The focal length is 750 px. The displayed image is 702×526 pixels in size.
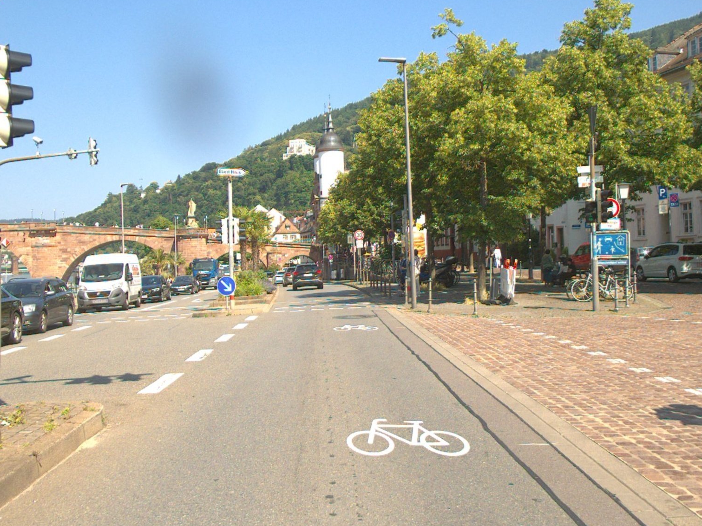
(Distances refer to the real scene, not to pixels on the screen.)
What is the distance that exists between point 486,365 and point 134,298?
26.0 meters

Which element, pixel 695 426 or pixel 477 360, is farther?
pixel 477 360

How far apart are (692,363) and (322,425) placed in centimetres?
561

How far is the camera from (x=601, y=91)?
91.6 feet

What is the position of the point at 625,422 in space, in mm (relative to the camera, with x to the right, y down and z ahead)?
(2432, 1350, 6743)

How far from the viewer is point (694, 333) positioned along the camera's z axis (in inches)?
515

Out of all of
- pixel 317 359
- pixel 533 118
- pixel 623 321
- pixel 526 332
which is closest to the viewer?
pixel 317 359

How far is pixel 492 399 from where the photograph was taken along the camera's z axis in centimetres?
804

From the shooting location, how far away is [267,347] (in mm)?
13744

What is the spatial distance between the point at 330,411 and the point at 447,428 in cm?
126

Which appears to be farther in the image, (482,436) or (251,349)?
(251,349)

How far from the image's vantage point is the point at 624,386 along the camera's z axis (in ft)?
27.9

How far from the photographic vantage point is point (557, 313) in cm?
1946

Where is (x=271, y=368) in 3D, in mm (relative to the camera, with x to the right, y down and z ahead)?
(-1147, 1451, 10799)

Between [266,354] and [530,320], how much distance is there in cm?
751

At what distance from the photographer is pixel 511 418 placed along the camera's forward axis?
7048mm

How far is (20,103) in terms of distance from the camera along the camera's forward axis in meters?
6.36

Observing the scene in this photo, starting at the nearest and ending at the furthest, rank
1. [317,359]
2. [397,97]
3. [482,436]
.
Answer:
[482,436], [317,359], [397,97]

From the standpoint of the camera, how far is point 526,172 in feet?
81.2

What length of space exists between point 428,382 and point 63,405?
14.0ft

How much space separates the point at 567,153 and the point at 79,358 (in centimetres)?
1469

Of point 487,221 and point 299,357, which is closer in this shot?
point 299,357

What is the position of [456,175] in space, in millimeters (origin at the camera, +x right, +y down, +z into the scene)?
(3461, -2739, 24559)
